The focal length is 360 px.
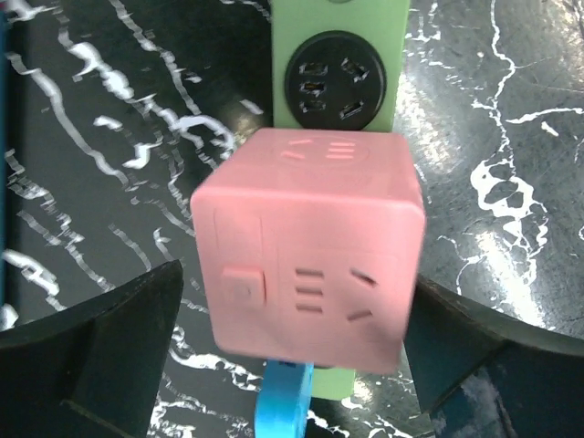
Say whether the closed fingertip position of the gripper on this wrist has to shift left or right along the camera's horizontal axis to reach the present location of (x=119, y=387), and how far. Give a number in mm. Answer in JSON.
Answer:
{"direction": "left", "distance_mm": 43}

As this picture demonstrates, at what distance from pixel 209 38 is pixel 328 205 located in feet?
0.35

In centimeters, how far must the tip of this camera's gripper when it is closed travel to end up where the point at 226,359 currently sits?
13.5

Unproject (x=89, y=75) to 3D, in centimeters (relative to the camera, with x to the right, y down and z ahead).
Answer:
(-9.0, -6.5, 15.7)

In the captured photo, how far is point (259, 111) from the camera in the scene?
0.16 metres

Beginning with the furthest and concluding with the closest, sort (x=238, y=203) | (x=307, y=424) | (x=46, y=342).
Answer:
(x=307, y=424) > (x=238, y=203) > (x=46, y=342)

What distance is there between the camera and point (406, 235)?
0.09 m

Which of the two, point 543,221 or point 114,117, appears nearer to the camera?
point 114,117

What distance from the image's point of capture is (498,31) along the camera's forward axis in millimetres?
146

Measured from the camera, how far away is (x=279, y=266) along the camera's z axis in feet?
0.31

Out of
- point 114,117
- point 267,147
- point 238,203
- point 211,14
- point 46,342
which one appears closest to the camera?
point 46,342

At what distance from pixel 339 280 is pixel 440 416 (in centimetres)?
5.0

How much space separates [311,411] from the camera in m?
0.28

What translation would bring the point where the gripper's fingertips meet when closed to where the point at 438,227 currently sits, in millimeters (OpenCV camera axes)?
(81, -16, 45)

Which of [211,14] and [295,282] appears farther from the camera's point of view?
[211,14]

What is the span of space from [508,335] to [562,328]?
0.21m

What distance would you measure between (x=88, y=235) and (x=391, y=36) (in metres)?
0.18

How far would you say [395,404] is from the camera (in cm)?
27.5

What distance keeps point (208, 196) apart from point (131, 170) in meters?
0.11

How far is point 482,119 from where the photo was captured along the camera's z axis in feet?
0.54

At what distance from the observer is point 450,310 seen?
95 millimetres

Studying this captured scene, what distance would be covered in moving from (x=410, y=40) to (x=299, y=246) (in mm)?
111

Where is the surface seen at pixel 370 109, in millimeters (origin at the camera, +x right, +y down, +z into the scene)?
(28, -41, 130)

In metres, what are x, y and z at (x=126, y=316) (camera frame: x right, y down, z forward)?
(-0.045, 0.025, 0.095)

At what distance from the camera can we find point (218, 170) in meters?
0.10

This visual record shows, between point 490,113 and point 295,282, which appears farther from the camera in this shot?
point 490,113

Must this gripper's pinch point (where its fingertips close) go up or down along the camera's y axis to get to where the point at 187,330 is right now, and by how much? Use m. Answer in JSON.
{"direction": "down", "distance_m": 0.053}
